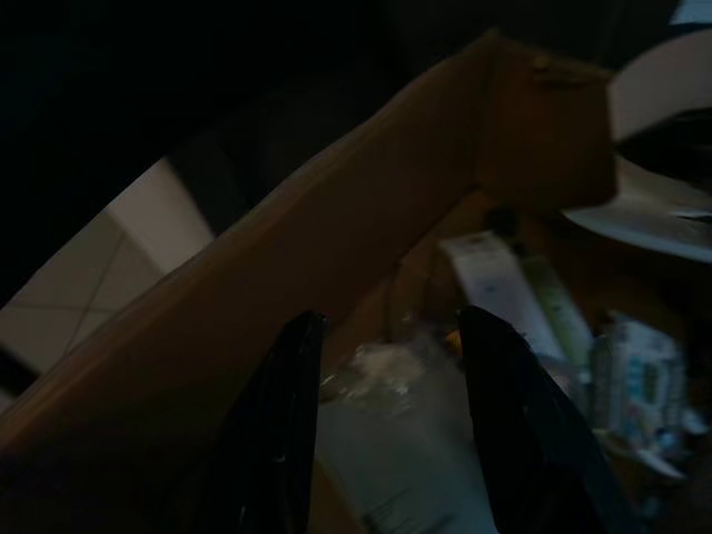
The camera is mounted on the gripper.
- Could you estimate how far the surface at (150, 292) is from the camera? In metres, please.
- 0.236 metres
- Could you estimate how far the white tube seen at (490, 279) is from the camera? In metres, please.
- 0.359 metres
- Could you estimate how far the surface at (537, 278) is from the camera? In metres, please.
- 0.367 metres
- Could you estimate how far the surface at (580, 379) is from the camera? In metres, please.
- 0.318 metres
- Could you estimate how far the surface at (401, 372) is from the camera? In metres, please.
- 0.333 metres
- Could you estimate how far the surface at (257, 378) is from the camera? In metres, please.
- 0.082 metres
